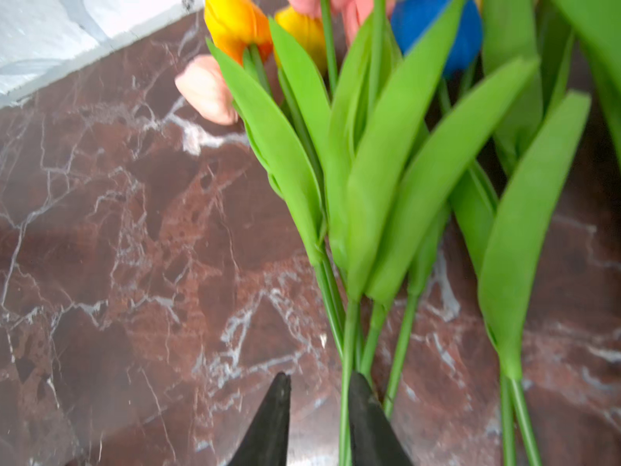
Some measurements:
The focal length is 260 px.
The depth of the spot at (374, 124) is 10.2 centimeters.
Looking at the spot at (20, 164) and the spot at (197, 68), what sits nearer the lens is the spot at (197, 68).
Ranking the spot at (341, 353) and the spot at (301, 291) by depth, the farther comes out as the spot at (301, 291).
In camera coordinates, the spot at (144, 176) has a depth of 22.0 centimeters.
